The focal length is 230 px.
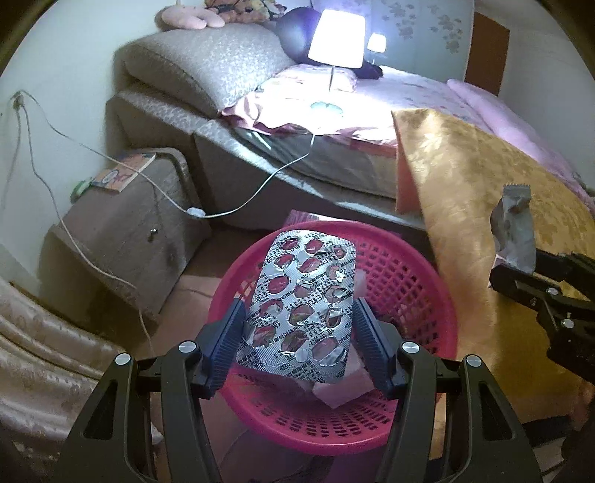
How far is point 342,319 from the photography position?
0.113 meters

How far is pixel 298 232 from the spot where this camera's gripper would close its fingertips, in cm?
4.9

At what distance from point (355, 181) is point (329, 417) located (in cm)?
60.8

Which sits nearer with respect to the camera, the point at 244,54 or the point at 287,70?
the point at 244,54

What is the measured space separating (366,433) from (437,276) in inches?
5.81

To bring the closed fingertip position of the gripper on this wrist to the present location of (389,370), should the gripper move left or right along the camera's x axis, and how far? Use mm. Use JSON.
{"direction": "right", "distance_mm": 33}

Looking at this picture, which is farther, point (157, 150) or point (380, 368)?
point (157, 150)

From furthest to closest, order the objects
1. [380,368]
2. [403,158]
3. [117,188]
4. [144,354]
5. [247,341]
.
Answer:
[144,354] → [117,188] → [403,158] → [247,341] → [380,368]

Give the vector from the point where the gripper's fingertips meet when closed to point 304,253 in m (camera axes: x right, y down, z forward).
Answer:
(0.005, -0.031, 0.009)

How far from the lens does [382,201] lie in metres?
0.653

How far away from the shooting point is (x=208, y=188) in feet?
2.498

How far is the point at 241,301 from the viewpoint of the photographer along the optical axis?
0.112 m

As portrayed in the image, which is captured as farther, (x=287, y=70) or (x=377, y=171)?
(x=287, y=70)

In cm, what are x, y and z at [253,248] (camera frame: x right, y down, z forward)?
(-4.1, 0.1, 21.2)

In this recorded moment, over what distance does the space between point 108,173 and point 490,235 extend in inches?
38.06

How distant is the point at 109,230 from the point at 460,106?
168.8 cm

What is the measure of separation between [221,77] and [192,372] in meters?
0.864

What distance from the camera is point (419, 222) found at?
60.2 centimetres

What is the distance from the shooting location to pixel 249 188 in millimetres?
715

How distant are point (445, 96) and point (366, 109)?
0.921 m

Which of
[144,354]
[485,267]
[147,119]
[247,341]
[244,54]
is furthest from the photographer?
[244,54]

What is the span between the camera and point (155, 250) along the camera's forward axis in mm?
629

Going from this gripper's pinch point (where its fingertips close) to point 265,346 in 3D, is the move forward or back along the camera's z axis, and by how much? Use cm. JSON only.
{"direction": "back", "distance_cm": 2.6}

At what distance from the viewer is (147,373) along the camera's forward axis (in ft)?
0.199

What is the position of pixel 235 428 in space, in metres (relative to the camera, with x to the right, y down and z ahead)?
(-0.185, 0.539, 0.506)

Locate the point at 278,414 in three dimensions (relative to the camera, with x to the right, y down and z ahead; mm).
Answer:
(-16, 140, 155)

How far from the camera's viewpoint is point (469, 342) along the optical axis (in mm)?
125
